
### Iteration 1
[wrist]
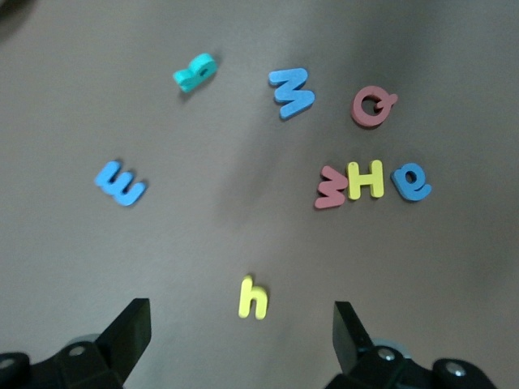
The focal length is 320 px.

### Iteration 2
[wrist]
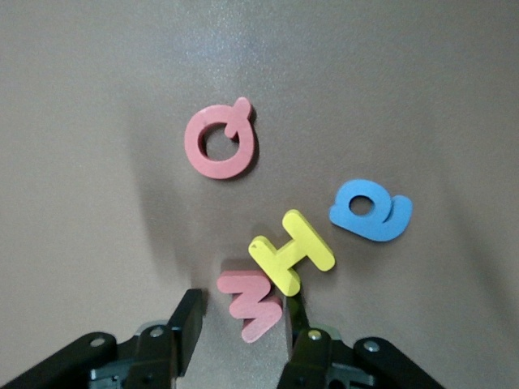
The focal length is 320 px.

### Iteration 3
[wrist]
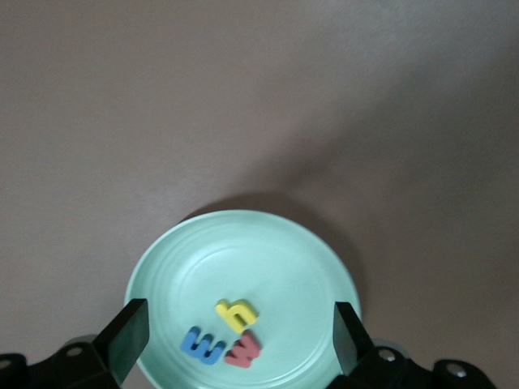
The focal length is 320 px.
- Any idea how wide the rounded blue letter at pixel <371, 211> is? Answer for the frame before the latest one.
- ~3.4 centimetres.
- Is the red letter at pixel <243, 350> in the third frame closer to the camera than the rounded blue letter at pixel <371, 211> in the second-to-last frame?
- No.
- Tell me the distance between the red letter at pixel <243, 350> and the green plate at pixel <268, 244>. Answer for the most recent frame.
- ~10.4 centimetres.
